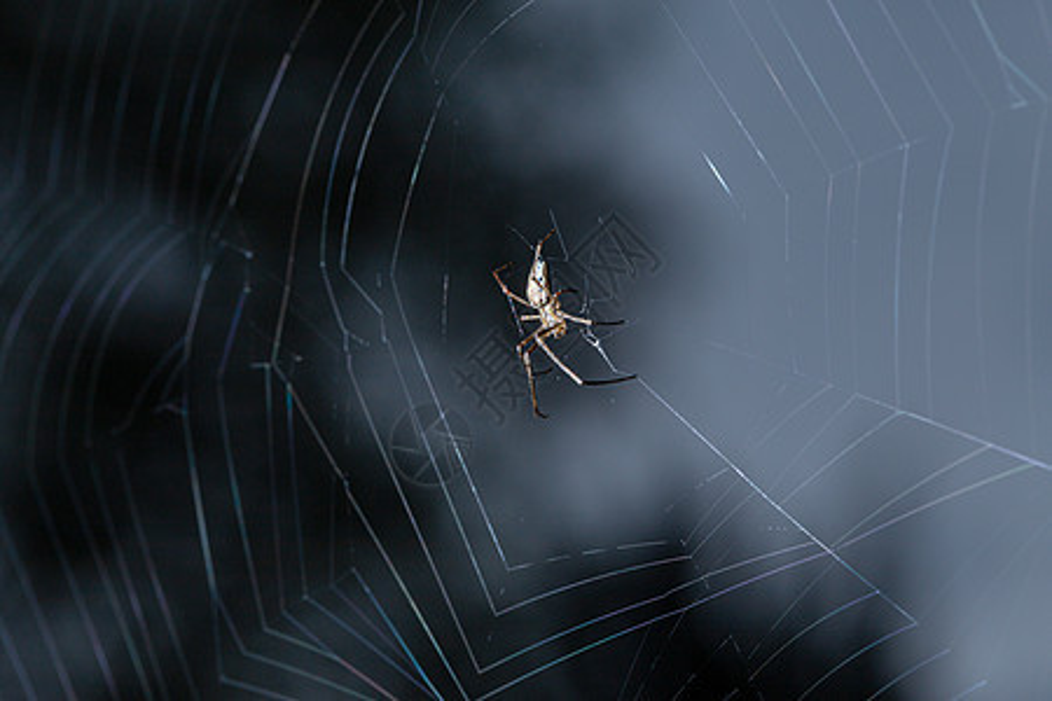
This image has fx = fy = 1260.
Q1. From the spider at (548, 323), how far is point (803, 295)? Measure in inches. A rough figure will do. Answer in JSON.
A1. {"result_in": 1}

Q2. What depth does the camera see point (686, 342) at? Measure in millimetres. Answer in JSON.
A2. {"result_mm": 162}

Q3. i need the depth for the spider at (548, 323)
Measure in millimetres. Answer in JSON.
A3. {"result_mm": 132}

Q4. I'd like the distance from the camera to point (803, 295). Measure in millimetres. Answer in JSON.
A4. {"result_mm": 126}

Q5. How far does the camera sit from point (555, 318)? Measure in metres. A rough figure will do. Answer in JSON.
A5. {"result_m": 0.13}

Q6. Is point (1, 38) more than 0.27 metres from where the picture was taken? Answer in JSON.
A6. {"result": false}

